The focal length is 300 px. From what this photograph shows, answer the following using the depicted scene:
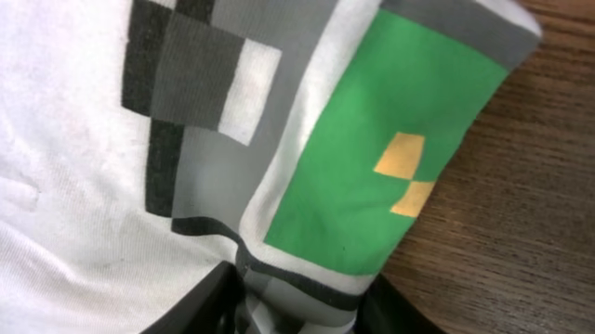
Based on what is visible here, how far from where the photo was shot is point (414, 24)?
0.059 m

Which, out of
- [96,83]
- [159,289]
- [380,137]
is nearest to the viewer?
[380,137]

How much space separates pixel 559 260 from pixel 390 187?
0.196 feet

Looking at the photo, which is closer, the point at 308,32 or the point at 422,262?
the point at 308,32

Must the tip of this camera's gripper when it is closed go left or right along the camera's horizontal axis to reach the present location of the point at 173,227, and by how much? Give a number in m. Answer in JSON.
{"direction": "left", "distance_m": 0.040}

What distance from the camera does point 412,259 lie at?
0.095 m

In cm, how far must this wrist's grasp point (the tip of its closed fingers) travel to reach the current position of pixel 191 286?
3.8

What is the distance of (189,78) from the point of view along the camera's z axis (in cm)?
8.0

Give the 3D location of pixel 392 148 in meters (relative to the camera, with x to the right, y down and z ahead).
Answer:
(0.021, -0.004, 0.066)

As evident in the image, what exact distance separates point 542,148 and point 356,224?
0.054 metres

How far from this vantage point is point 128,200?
0.325 ft

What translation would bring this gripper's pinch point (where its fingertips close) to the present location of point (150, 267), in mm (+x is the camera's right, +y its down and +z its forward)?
(-52, 2, 11)

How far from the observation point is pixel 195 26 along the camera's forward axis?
0.076 meters

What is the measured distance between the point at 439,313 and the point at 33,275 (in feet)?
0.498

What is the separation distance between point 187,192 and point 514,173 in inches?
3.73

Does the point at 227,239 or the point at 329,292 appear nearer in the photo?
the point at 329,292

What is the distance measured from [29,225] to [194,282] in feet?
0.219

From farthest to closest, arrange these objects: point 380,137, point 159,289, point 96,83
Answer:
point 159,289 → point 96,83 → point 380,137

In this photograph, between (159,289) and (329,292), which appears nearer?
(329,292)

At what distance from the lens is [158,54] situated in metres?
0.080

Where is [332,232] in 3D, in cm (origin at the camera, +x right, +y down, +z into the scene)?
(0.8, 1.5, 7.0)

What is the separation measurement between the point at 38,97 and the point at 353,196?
10.0 cm

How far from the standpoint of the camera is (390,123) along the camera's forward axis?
6.4 centimetres

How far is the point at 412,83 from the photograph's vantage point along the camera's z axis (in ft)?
0.203

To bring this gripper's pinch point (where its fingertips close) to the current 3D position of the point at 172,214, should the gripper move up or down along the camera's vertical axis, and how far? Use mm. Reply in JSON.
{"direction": "up", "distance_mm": 18}

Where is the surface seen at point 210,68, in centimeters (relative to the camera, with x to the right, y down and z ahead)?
(-2.3, -2.6, 7.8)

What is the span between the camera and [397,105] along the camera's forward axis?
0.063 meters
